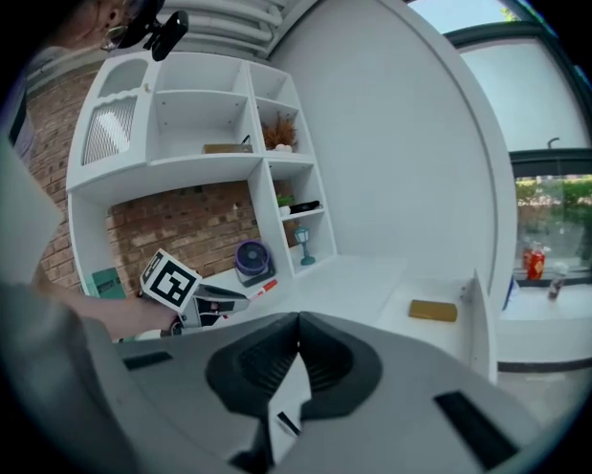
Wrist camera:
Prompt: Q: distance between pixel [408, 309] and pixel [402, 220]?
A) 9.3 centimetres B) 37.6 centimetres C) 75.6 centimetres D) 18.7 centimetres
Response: B

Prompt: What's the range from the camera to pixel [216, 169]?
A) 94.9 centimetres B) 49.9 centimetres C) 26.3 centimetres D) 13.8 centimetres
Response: B

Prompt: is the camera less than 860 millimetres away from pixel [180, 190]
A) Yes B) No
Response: A

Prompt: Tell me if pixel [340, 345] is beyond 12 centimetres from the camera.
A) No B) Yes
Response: A

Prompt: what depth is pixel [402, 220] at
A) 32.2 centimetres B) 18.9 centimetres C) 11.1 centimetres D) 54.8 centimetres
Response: D

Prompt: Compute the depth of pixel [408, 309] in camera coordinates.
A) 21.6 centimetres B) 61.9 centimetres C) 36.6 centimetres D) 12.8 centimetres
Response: C

